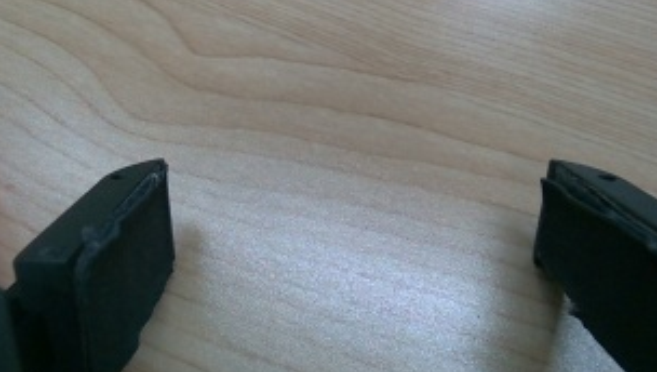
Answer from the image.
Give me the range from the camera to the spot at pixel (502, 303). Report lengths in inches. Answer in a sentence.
The spot at pixel (502, 303) sits 4.0 in from the camera.
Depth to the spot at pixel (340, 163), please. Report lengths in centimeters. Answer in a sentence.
Seen from the camera, the spot at pixel (340, 163) lies at a depth of 11.6 cm.
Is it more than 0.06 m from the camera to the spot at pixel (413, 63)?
Yes.
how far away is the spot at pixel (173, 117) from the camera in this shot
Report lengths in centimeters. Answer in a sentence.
The estimated depth of the spot at pixel (173, 117) from the camera is 12.0 cm.
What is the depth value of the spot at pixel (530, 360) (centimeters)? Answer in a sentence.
The spot at pixel (530, 360) lies at roughly 9.8 cm from the camera.
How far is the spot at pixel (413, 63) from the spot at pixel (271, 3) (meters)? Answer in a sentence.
The straight-line distance between the spot at pixel (413, 63) and the spot at pixel (271, 3) is 0.047 m.
